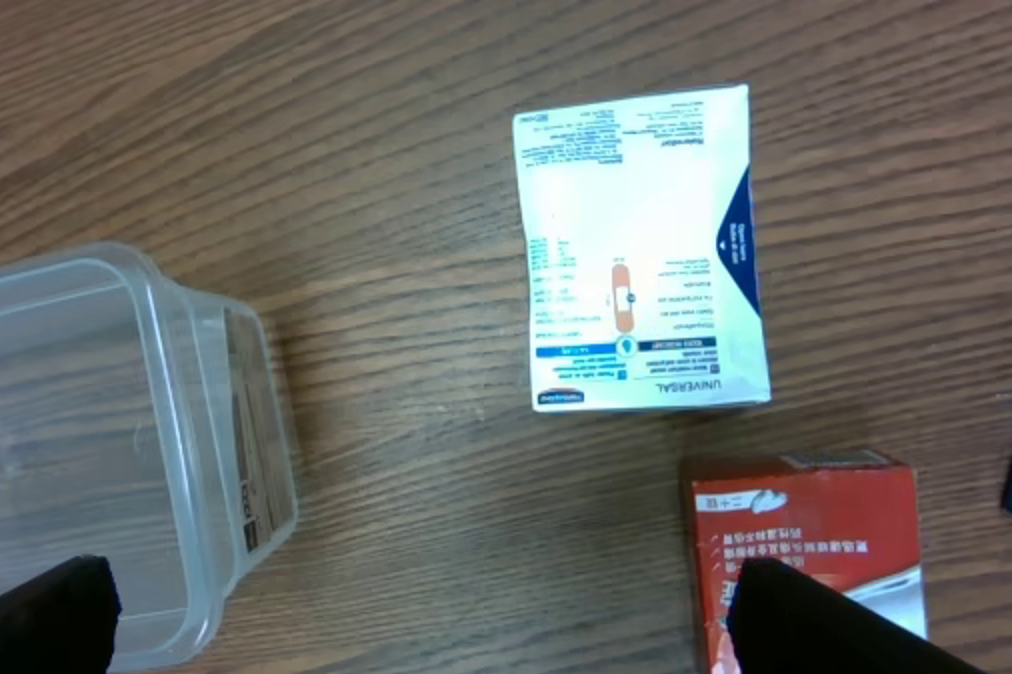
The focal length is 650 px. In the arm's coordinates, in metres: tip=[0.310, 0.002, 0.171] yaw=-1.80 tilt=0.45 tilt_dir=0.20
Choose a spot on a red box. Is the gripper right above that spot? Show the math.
Red box: at (809, 509)
Going straight down, the gripper lands at: (500, 430)
Error right in the image: about 0.108 m
Error up in the image: about -0.019 m
Image right, in the arm's axes = (cos(yaw), sin(yaw)) = (cos(-1.80), sin(-1.80)) = (-0.227, -0.974)
Image up, in the arm's axes = (-sin(yaw), cos(yaw)) = (0.974, -0.227)
Move = error right * image right + error up * image up = 0.108 * (-0.227, -0.974) + (-0.019) * (0.974, -0.227) = (-0.043, -0.101) m
Target = tip + move = (0.310, 0.002) + (-0.043, -0.101) = (0.267, -0.099) m
Distance to move = sqrt((-0.043)^2 + (-0.101)^2) = 0.110 m
Lined up (within 0.02 m)? 0.110 >= 0.02, so no
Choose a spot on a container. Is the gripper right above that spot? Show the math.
Container: at (49, 393)
Going straight down, the gripper lands at: (500, 430)
Error right in the image: about -0.225 m
Error up in the image: about 0.010 m
Image right, in the arm's axes = (cos(yaw), sin(yaw)) = (cos(-1.80), sin(-1.80)) = (-0.227, -0.974)
Image up, in the arm's axes = (-sin(yaw), cos(yaw)) = (0.974, -0.227)
Move = error right * image right + error up * image up = -0.225 * (-0.227, -0.974) + 0.010 * (0.974, -0.227) = (0.061, 0.217) m
Target = tip + move = (0.310, 0.002) + (0.061, 0.217) = (0.371, 0.219) m
Distance to move = sqrt(0.061^2 + 0.217^2) = 0.225 m
Lined up (within 0.02 m)? 0.225 >= 0.02, so no
